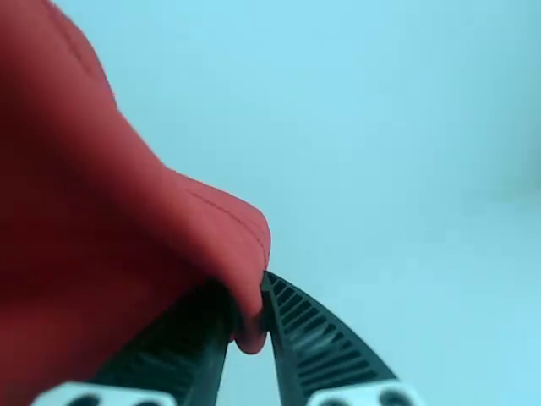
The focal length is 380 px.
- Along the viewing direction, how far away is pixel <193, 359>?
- The distance between the lens and pixel <193, 359> is 3.4 inches.
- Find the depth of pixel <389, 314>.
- The depth of pixel <389, 314> is 26.6 inches.
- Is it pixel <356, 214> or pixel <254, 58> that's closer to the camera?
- In this photo, of pixel <356, 214> and pixel <254, 58>, the one closer to the camera is pixel <254, 58>.
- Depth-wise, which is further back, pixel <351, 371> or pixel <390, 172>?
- Of pixel <351, 371> and pixel <390, 172>, the one with the larger depth is pixel <390, 172>.
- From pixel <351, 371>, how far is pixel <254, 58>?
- The estimated distance from pixel <254, 58> to pixel <351, 371> is 21.2 inches.
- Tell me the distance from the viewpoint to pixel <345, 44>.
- The estimated depth of pixel <345, 44> from the camera is 22.7 inches.
